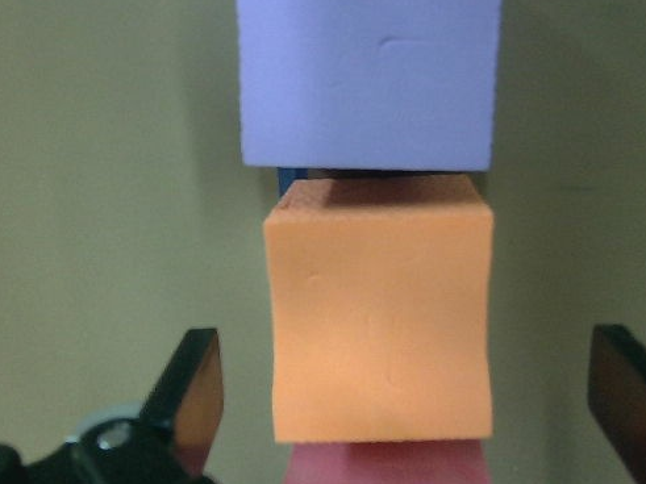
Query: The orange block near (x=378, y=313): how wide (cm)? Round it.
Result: My estimate is 5 cm.
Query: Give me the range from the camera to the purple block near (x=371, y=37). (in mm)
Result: The depth is 139 mm.
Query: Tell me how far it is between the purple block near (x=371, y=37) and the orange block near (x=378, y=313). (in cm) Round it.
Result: Just about 7 cm.
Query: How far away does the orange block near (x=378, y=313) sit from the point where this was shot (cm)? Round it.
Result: 16 cm, roughly.
